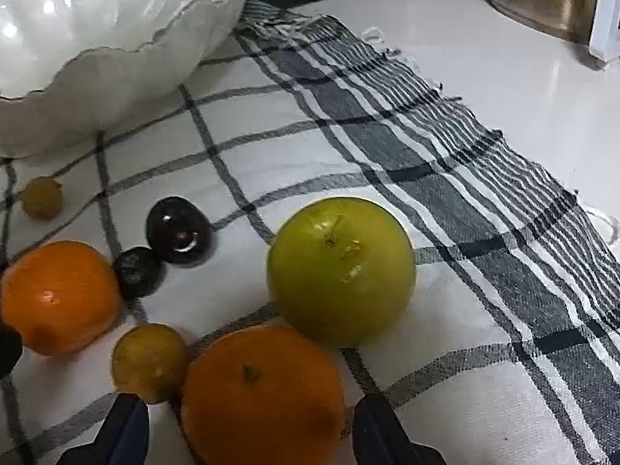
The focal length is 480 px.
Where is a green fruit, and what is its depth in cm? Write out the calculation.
Pixel: (341, 266)
Endpoints: (275, 304), (408, 237)
Size in the image = √((408 - 275)² + (304 - 237)²) = 149 px
Real size ≈ 4.5 cm
Depth = focal length × real size / size in the image = 480 × 4.5 / 149 = 14.5 cm
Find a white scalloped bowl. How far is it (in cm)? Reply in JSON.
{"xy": [136, 30], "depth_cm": 35.6}
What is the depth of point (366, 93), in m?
0.261
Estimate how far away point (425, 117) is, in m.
0.239
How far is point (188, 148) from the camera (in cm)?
25.0
